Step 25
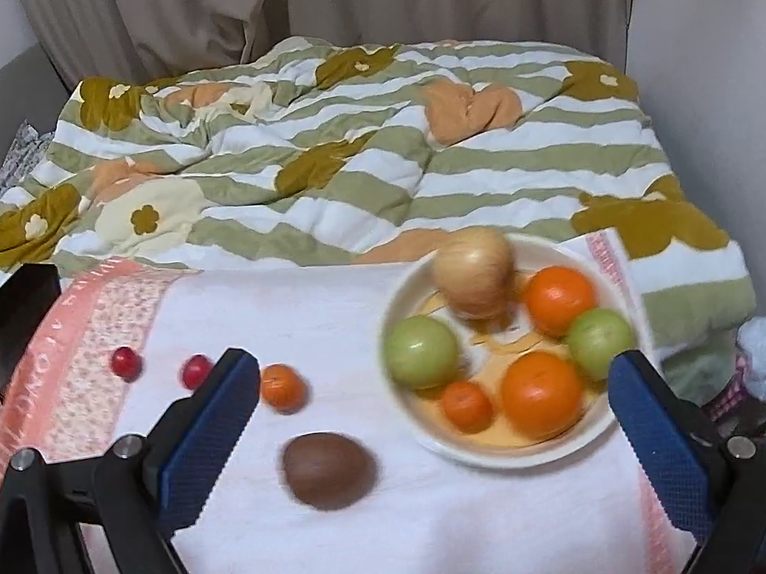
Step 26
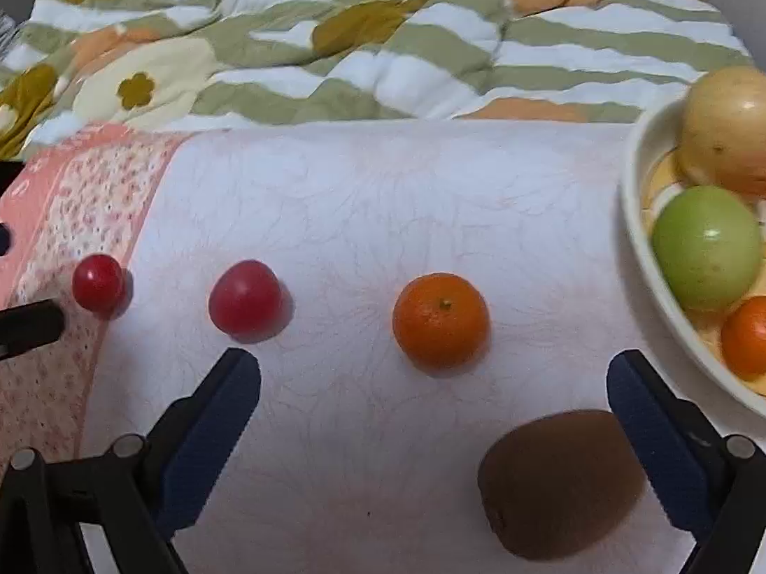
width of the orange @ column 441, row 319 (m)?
The orange @ column 441, row 319 is roughly 0.036 m across.
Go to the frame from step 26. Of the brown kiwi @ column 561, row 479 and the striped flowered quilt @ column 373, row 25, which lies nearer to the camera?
In the comparison between the brown kiwi @ column 561, row 479 and the striped flowered quilt @ column 373, row 25, the closer to the camera is the brown kiwi.
